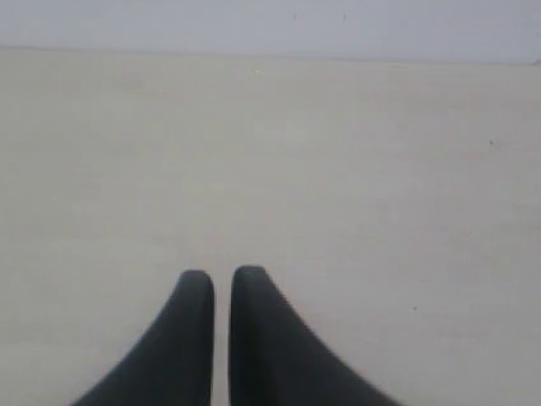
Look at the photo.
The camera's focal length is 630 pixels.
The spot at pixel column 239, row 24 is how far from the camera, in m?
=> 0.651 m
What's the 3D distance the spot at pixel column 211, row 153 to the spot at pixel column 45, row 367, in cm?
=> 23.0 cm
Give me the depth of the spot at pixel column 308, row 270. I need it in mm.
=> 413 mm
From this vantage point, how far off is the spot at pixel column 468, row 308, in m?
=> 0.399 m
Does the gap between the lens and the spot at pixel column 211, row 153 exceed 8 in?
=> Yes
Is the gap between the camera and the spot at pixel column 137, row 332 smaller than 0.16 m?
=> No
